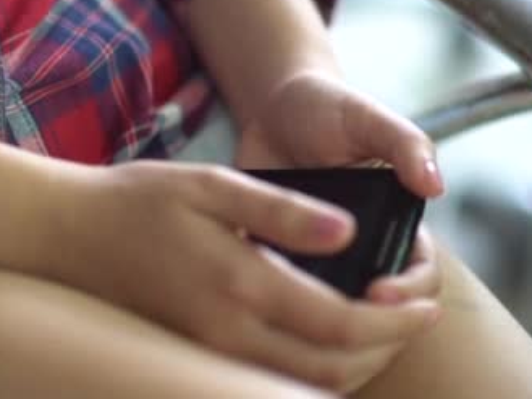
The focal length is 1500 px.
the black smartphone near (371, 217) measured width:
6.1cm
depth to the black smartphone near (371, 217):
71.7cm
